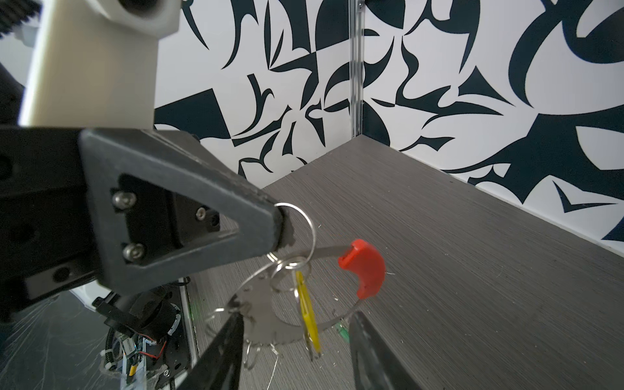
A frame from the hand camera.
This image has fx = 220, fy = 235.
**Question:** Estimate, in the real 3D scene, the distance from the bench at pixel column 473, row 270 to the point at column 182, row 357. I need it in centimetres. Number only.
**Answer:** 55.3

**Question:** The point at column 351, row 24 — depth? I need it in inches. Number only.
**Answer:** 26.3

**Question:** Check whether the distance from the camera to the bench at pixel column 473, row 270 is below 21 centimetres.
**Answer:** no

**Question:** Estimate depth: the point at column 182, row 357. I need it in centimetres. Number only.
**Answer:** 38.9

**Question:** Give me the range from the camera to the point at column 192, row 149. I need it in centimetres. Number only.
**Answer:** 10.1

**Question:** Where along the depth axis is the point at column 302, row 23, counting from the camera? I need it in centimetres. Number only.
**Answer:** 60.5

